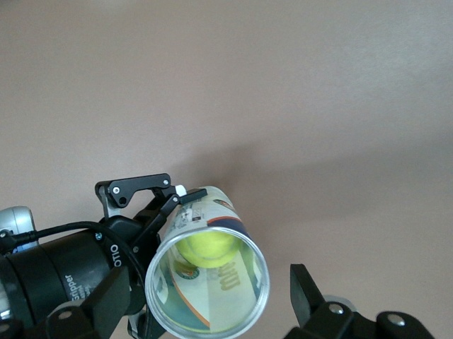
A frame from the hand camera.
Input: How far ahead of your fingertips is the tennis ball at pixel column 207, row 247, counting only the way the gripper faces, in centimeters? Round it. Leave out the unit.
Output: 6
